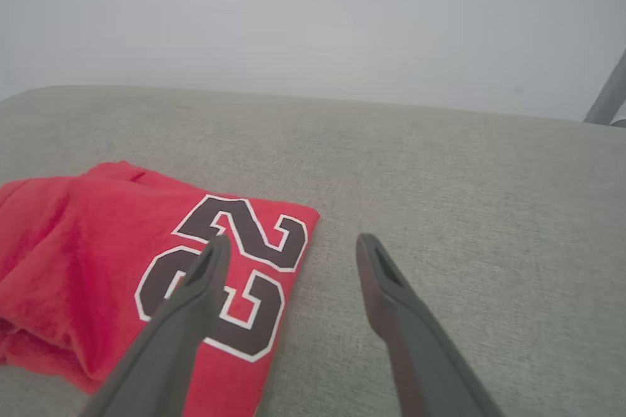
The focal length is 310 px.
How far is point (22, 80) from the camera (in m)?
0.756
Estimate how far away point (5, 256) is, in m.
0.185
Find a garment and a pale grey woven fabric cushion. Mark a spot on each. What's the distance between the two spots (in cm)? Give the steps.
Garment: pixel (75, 248), depth ≈ 18.5 cm
Pale grey woven fabric cushion: pixel (526, 210), depth ≈ 22.8 cm
Gap in the image plane ≈ 30.8 cm
Depth gap = 22.8 - 18.5 = 4.3 cm
Total distance = √(gap in the image plane² + depth gap²) = √(30.8² + 4.3²) = 31.1 cm
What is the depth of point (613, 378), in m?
0.152
